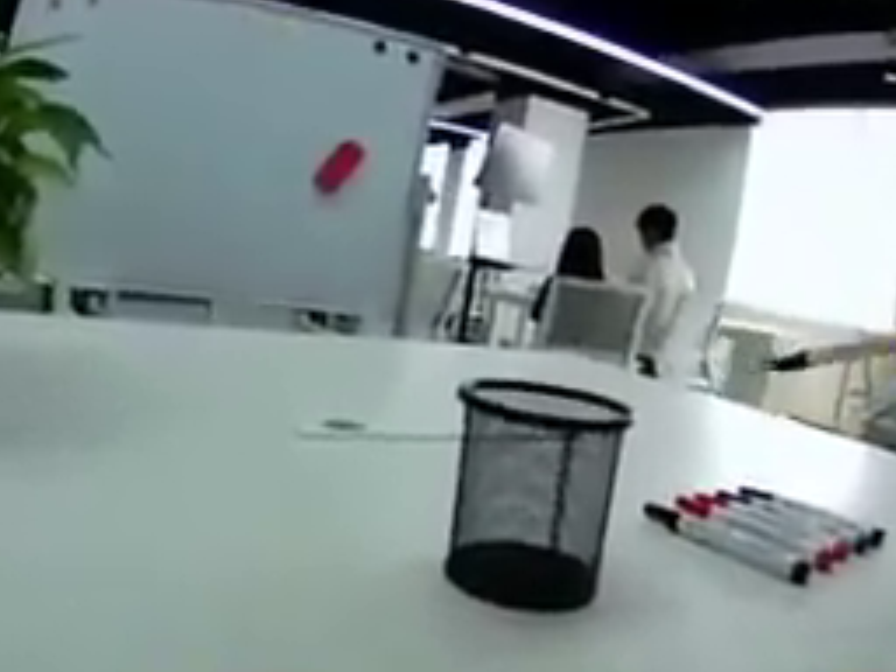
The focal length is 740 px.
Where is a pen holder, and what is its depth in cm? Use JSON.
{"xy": [540, 446], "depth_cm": 33.7}
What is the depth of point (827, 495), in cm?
66.3
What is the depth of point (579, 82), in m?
5.569
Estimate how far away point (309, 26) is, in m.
1.309
